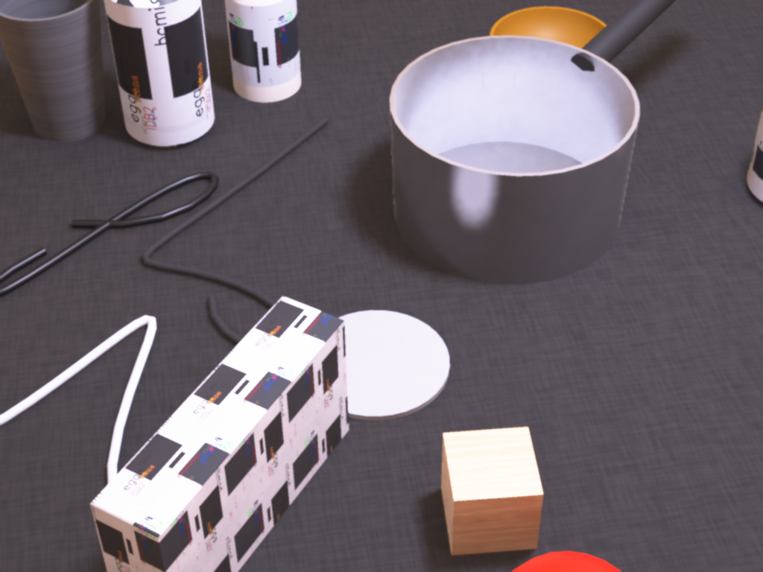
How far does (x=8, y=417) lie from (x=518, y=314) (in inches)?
13.11

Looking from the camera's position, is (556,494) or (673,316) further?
(673,316)

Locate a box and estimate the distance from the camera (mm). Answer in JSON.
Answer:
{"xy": [232, 450], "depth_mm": 650}

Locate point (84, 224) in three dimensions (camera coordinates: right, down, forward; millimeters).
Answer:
(-214, -44, 925)

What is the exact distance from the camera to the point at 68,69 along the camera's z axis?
96.1 cm

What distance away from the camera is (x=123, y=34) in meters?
0.934

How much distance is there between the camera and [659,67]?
1081 millimetres

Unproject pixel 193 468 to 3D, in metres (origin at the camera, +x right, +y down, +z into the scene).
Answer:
(-0.094, 0.091, 0.641)

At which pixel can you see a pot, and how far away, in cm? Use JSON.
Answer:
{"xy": [518, 131], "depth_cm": 99.0}

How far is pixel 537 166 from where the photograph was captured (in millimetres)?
973

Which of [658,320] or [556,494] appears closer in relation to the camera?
[556,494]

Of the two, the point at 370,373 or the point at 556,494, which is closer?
the point at 556,494

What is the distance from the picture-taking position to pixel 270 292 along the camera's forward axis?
0.877 meters

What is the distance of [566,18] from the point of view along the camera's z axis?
1095mm

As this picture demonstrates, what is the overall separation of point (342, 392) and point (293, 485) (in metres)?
0.061

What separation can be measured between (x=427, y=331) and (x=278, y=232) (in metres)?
0.149

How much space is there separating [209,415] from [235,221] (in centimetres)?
29.1

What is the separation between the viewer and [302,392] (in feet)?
2.306

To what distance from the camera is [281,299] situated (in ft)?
2.404
